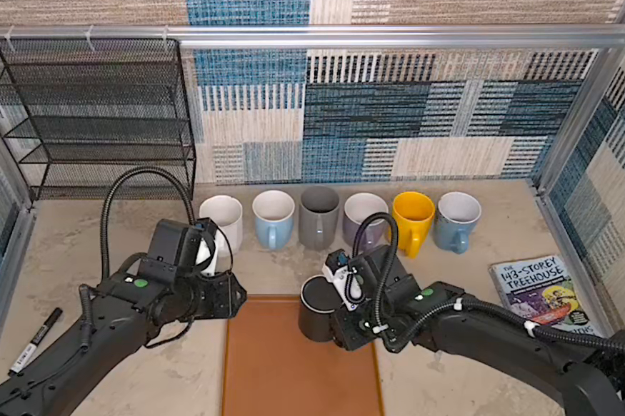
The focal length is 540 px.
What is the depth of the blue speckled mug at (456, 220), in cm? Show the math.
Physical span ~ 11.9 cm
Endpoints: (449, 250), (464, 191)
Span in the image = sqrt((464 - 449)**2 + (250 - 191)**2) = 61 px
Distance = focal length * physical span / span in the image = 540 * 11.9 / 61 = 105.3 cm
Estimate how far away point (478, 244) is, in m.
1.121
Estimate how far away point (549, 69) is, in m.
1.056
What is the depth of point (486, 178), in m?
1.273
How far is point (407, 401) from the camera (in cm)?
91.7
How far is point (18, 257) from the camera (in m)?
1.148
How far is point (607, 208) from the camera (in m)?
1.055
